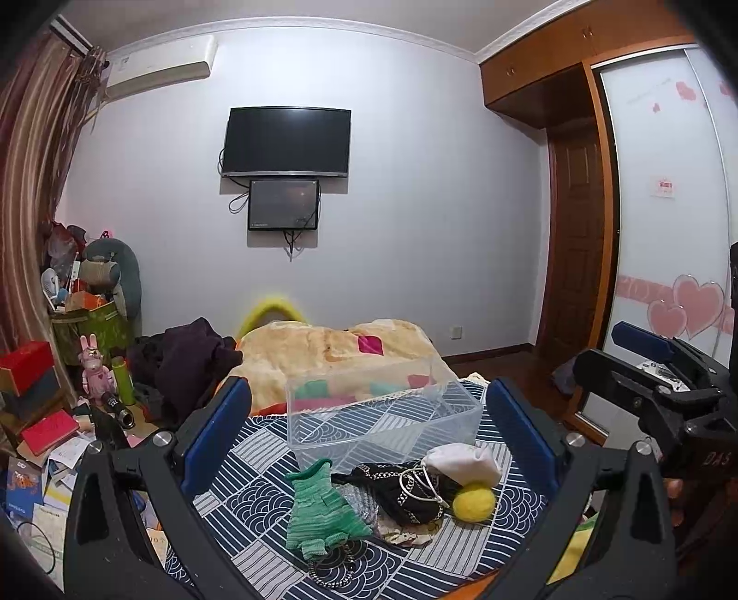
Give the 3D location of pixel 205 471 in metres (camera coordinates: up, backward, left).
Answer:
(-0.054, -0.065, 0.051)

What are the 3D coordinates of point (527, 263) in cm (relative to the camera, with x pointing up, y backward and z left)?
(28.6, -207.0, -131.2)

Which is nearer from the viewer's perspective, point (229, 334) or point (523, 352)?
point (229, 334)

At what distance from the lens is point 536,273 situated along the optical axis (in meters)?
2.126

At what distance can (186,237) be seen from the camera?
1340mm

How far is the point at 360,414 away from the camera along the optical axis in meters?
0.440

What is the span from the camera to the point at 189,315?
4.708ft

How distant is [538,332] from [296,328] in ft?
7.021

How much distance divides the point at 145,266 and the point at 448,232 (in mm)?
1928

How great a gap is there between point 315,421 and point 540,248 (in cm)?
235.6

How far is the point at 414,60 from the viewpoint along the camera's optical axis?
1451mm

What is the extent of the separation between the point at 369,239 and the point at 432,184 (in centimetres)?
55.6

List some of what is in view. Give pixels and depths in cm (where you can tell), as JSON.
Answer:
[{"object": "clear plastic box", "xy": [383, 416]}, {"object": "beige blanket", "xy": [342, 351], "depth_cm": 86.8}, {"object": "chain", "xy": [406, 494]}, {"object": "green knitted garment", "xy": [321, 508], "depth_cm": 20.8}, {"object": "blue patterned cloth", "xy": [258, 499], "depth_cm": 26.3}, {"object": "wardrobe", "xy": [669, 207]}]

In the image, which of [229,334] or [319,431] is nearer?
[319,431]

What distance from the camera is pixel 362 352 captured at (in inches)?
34.47

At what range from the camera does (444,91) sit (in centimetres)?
156.2

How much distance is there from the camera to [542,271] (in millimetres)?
2090

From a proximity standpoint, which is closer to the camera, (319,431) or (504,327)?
(319,431)
